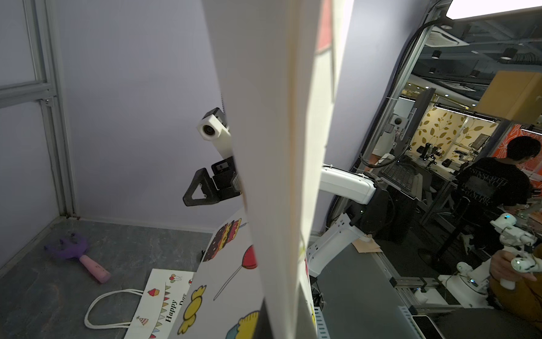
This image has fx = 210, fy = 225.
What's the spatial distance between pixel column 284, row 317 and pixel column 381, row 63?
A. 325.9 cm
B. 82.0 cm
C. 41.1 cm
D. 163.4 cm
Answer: B
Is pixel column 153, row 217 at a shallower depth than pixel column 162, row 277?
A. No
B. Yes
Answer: A
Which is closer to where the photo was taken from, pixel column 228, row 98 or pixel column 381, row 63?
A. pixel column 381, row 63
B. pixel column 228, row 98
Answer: B
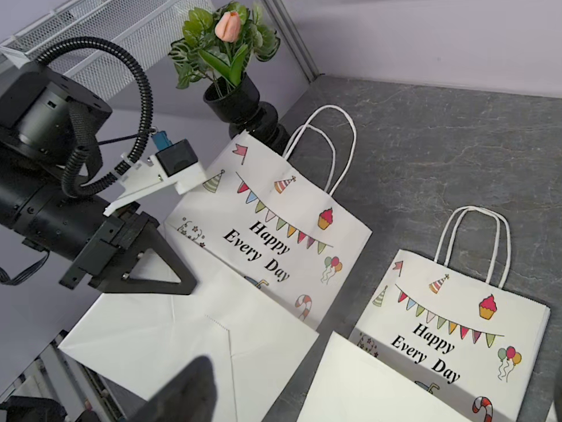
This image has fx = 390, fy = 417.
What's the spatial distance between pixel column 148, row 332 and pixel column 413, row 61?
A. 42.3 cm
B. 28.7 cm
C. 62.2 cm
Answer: C
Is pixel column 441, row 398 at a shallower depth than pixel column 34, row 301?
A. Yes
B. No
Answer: A
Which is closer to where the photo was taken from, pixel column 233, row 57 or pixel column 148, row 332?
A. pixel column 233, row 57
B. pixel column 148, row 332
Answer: B
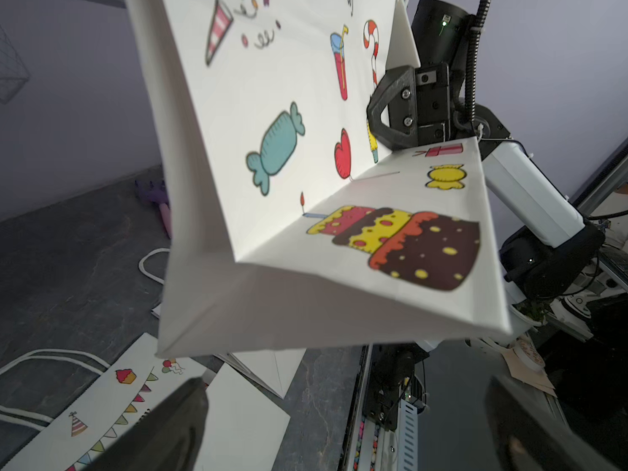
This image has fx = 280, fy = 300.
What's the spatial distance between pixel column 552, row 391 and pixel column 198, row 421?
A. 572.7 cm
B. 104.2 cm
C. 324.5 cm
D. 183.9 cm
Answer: B
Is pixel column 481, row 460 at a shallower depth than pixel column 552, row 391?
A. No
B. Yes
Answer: B
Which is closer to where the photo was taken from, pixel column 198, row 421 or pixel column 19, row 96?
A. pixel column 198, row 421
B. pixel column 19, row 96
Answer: A
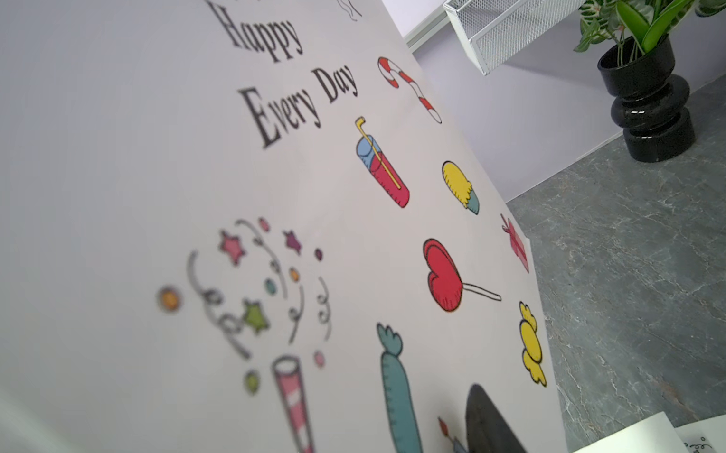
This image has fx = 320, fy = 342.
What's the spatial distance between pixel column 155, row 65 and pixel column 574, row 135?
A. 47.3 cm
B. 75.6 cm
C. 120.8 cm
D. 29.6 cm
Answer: B
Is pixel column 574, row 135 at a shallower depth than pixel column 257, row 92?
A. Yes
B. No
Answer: B
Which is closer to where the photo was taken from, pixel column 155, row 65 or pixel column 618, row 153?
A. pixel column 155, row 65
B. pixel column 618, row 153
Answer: A
